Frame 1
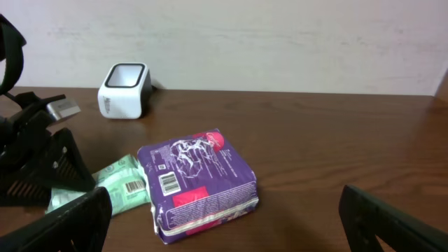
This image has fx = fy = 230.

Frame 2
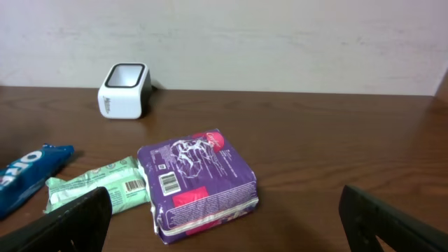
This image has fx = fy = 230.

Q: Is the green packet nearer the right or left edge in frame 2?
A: Left.
